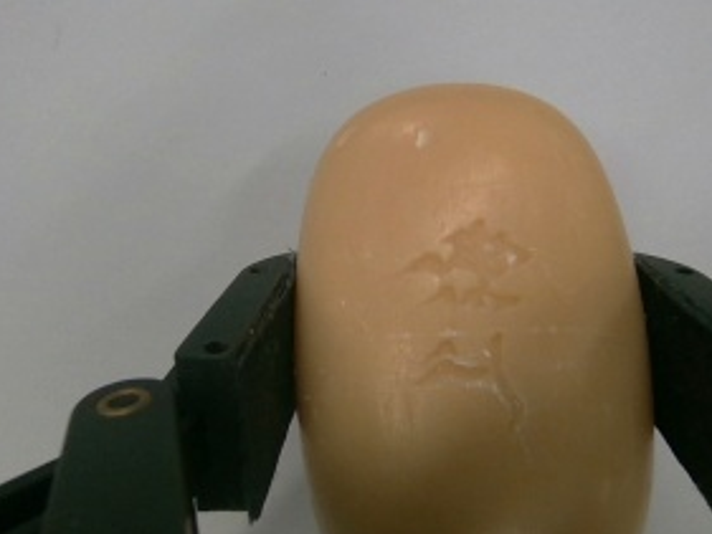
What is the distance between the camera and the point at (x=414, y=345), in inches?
3.0 in
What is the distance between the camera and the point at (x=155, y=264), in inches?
5.8 in
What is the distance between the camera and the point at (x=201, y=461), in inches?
2.8 in
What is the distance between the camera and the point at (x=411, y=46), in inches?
6.2 in
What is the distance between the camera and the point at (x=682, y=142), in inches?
5.6 in
